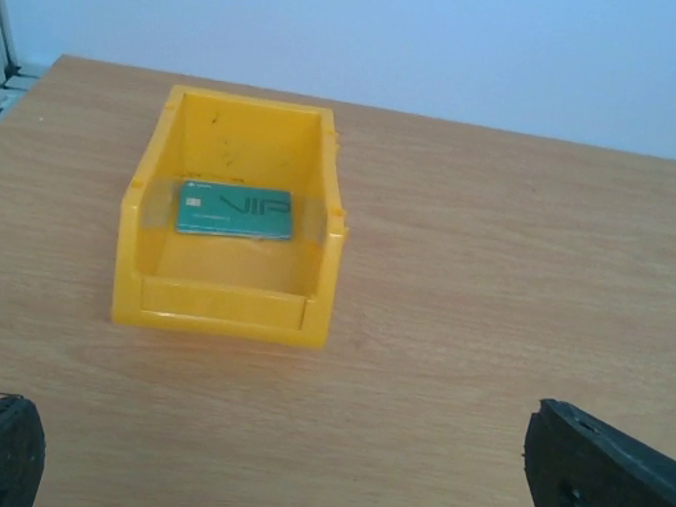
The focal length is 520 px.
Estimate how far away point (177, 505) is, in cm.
24.4
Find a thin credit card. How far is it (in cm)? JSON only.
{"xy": [213, 207], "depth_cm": 39.5}
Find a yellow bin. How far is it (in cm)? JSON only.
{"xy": [215, 145], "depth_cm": 40.0}
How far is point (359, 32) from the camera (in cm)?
52.1
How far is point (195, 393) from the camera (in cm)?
28.8
